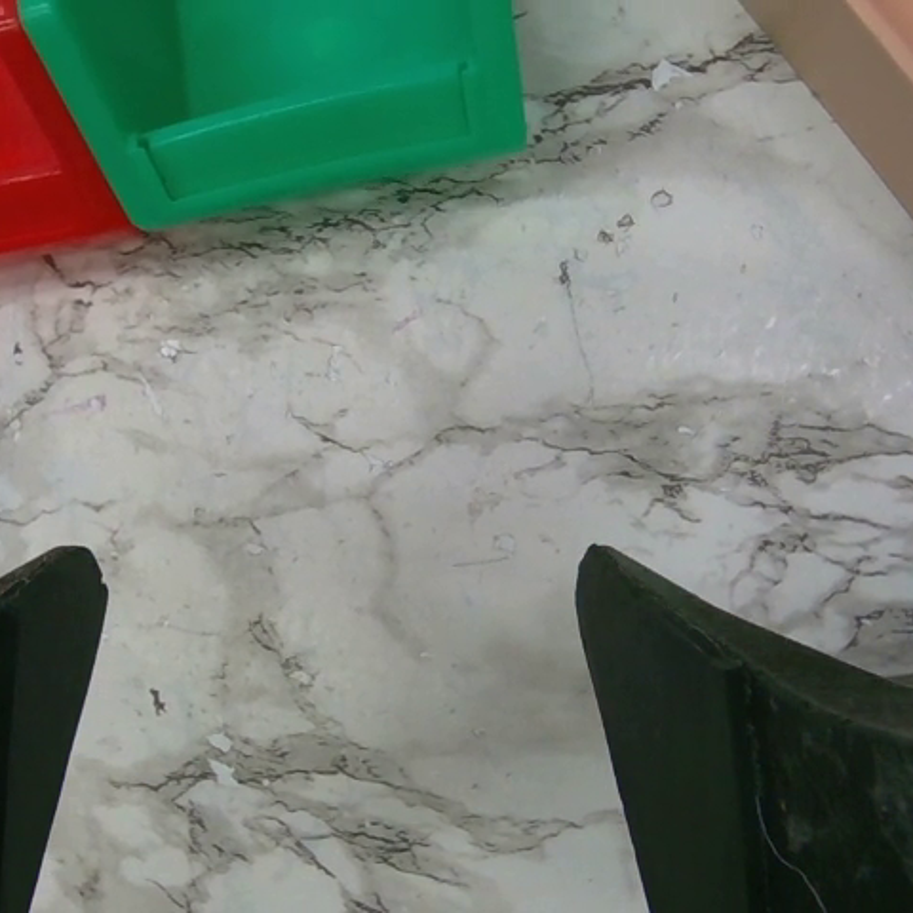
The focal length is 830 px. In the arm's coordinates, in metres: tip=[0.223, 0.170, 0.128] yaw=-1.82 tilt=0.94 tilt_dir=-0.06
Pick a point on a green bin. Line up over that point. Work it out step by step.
Green bin: at (206, 124)
Spot straight below the gripper: (444, 537)
Offset right in the image ≈ -0.055 m
Offset up in the image ≈ 0.116 m
Image right, in the arm's axes = (cos(yaw), sin(yaw)) = (cos(-1.82), sin(-1.82)) = (-0.247, -0.969)
Image up, in the arm's axes = (-sin(yaw), cos(yaw)) = (0.969, -0.247)
Move = offset right · image right + offset up · image up = -0.055 · (-0.247, -0.969) + 0.116 · (0.969, -0.247) = (0.126, 0.025) m
Target = tip + move = (0.223, 0.170) + (0.126, 0.025) = (0.349, 0.195) m
Distance to move = √(0.126² + 0.025²) = 0.128 m
Lined up before the move (within 0.02 m)? 0.128 ≥ 0.02, so no
